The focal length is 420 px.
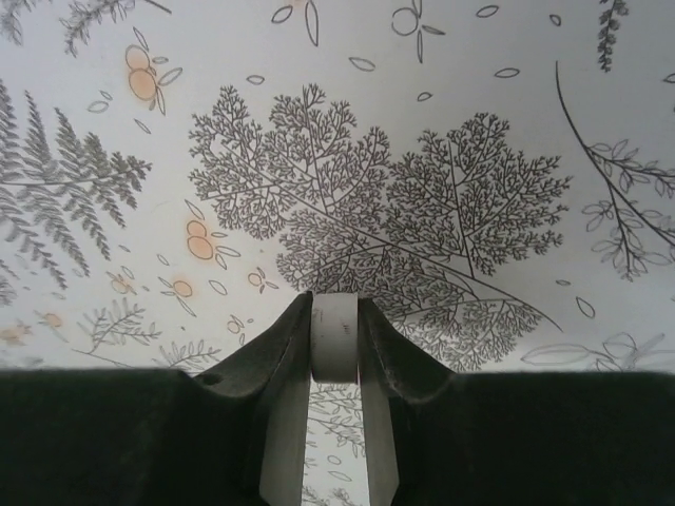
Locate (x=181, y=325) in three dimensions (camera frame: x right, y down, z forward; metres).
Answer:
(-0.070, 0.033, 0.183)

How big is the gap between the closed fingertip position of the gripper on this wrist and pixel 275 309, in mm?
28

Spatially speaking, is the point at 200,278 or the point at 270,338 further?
the point at 200,278

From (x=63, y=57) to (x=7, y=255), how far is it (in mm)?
109

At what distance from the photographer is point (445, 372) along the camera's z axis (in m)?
0.080

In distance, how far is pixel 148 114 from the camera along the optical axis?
140 millimetres

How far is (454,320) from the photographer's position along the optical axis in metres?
0.143

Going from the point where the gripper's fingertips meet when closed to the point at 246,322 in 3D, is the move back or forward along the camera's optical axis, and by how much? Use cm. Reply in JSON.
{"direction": "forward", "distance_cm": 2.2}

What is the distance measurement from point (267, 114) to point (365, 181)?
37 mm

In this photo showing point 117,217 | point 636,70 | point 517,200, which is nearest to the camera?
point 636,70

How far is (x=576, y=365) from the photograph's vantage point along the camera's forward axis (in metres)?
0.138

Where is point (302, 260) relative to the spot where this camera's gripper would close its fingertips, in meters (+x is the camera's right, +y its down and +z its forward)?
(-0.012, -0.016, 0.000)

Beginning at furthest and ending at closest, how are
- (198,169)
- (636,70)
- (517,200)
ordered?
(198,169) → (517,200) → (636,70)

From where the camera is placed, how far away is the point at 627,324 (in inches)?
4.99

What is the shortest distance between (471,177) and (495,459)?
98mm

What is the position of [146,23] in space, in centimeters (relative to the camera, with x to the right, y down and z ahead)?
(-6.0, -7.0, 12.6)

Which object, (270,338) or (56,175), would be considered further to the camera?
(56,175)

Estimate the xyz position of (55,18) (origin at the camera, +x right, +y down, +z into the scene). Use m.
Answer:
(-0.092, -0.076, 0.134)

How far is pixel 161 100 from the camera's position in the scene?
0.136 m

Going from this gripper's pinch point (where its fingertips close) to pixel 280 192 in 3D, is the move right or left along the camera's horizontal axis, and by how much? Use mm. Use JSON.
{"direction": "left", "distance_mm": 18}

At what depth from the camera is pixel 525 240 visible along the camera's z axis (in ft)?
0.407

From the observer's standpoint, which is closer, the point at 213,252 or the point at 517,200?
the point at 517,200

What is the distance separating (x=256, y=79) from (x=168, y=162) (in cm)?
4.7

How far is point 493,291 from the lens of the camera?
13.4 centimetres

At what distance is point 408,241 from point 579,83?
63 mm

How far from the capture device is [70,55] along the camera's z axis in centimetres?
13.8
